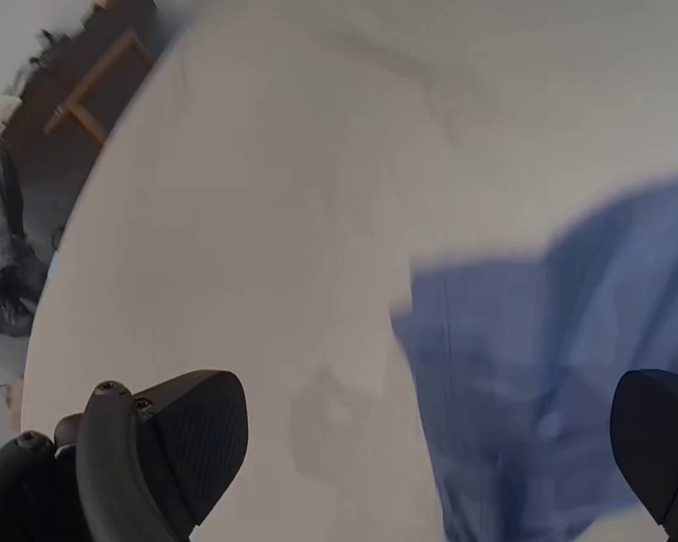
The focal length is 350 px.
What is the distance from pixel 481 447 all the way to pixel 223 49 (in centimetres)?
73.2

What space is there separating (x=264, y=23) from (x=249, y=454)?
681 mm

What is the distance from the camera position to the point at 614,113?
18.3 centimetres

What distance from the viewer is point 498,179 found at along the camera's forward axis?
0.210m

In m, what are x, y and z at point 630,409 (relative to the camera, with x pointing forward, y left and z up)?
(0.065, -0.072, -0.042)

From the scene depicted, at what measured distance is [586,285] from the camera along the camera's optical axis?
0.516 ft

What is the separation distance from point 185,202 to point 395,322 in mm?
278

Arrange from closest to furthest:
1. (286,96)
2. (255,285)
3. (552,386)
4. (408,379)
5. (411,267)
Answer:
(552,386), (408,379), (411,267), (255,285), (286,96)

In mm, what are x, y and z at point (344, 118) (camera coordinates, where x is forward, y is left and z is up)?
(305, -1, 141)

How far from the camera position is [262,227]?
11.50 inches

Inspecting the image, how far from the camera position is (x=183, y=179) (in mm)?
392

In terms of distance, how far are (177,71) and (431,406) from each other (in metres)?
0.807

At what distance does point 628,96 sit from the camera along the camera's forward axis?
181 mm

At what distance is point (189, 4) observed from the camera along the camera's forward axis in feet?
3.490

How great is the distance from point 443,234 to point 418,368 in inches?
3.39

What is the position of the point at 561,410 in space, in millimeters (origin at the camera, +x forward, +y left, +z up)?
(143, -106, -77)

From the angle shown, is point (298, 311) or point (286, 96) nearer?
point (298, 311)

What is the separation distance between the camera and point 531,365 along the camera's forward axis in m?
0.160

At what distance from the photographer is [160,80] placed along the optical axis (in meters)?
0.678

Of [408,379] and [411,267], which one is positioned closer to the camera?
[408,379]

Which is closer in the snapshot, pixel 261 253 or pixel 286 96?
pixel 261 253

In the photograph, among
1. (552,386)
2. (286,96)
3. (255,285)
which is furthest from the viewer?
(286,96)

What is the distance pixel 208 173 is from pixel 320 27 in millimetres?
279
